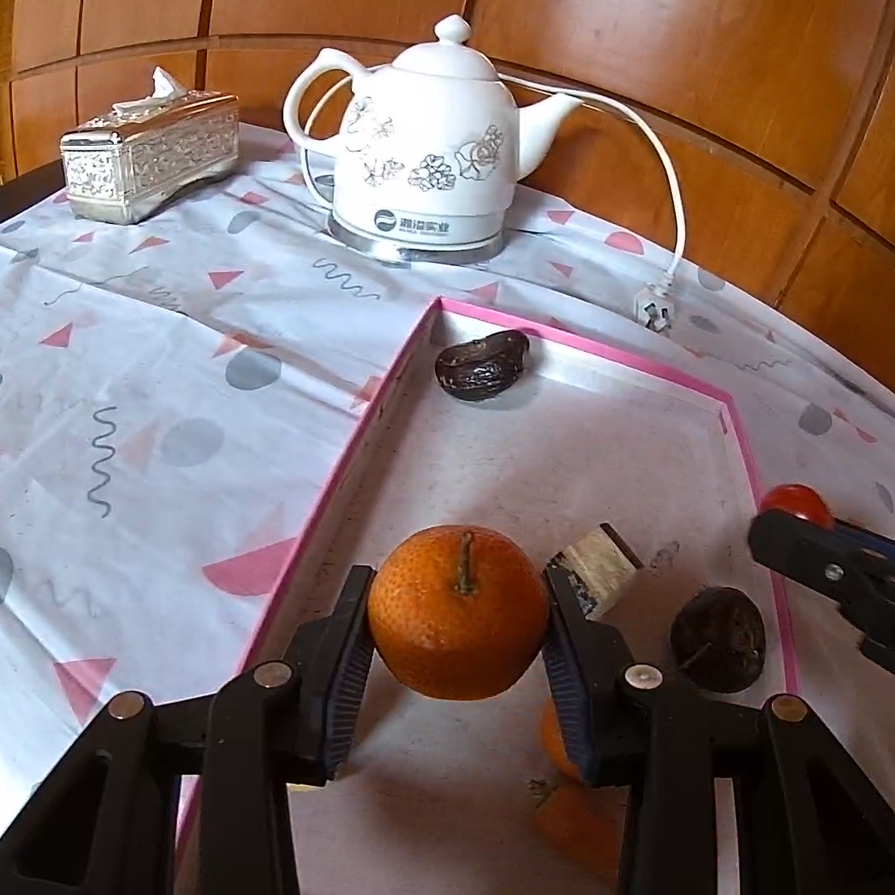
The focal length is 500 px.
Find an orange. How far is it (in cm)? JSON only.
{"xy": [458, 601], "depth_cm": 9.5}
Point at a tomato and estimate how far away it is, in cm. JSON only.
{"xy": [792, 498], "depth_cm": 14.5}
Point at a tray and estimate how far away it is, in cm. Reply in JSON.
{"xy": [421, 836], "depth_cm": 11.7}
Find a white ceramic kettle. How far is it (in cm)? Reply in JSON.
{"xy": [430, 149], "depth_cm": 30.2}
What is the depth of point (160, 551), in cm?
16.7
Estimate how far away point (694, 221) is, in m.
0.417
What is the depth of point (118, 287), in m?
0.282
